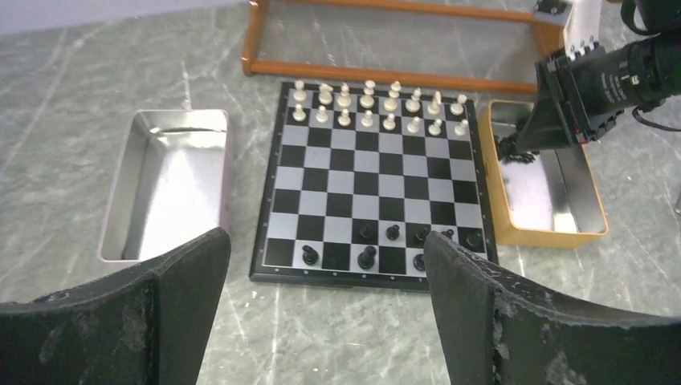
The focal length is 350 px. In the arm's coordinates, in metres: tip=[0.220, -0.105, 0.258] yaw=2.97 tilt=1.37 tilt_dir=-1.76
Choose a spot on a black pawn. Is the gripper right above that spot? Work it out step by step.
Black pawn: at (367, 256)
Where the gripper would land: (312, 320)
Offset right in the picture ≈ 0.052 m
Offset up in the picture ≈ 0.057 m
Picture right, in the arm's axes = (cos(yaw), sin(yaw)) = (cos(2.97), sin(2.97)) = (-0.985, 0.171)
Picture up, in the arm's axes = (-sin(yaw), cos(yaw)) = (-0.171, -0.985)
Move = offset right × picture right + offset up × picture up = 0.052 × (-0.985, 0.171) + 0.057 × (-0.171, -0.985) = (-0.061, -0.047) m
Goal = tip + move = (0.220, -0.105) + (-0.061, -0.047) = (0.159, -0.152) m
Length of the move = √((-0.061)² + (-0.047)²) = 0.077 m
Lined up (within 0.02 m)? 0.077 ≥ 0.02, so no
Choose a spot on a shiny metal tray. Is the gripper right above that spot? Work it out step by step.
Shiny metal tray: at (171, 188)
Where the gripper would land: (312, 320)
Offset right in the picture ≈ -0.182 m
Offset up in the picture ≈ 0.151 m
Picture right, in the arm's axes = (cos(yaw), sin(yaw)) = (cos(2.97), sin(2.97)) = (-0.985, 0.171)
Picture up, in the arm's axes = (-sin(yaw), cos(yaw)) = (-0.171, -0.985)
Move = offset right × picture right + offset up × picture up = -0.182 × (-0.985, 0.171) + 0.151 × (-0.171, -0.985) = (0.153, -0.180) m
Goal = tip + move = (0.220, -0.105) + (0.153, -0.180) = (0.373, -0.285) m
Length of the move = √(0.153² + (-0.180)²) = 0.236 m
Lined up (within 0.02 m)? 0.236 ≥ 0.02, so no
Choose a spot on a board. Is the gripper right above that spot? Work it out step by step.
Board: at (358, 176)
Where the gripper would land: (312, 320)
Offset right in the picture ≈ 0.050 m
Offset up in the picture ≈ 0.170 m
Picture right, in the arm's axes = (cos(yaw), sin(yaw)) = (cos(2.97), sin(2.97)) = (-0.985, 0.171)
Picture up, in the arm's axes = (-sin(yaw), cos(yaw)) = (-0.171, -0.985)
Move = offset right × picture right + offset up × picture up = 0.050 × (-0.985, 0.171) + 0.170 × (-0.171, -0.985) = (-0.078, -0.159) m
Goal = tip + move = (0.220, -0.105) + (-0.078, -0.159) = (0.142, -0.264) m
Length of the move = √((-0.078)² + (-0.159)²) = 0.177 m
Lined up (within 0.02 m)? 0.177 ≥ 0.02, so no
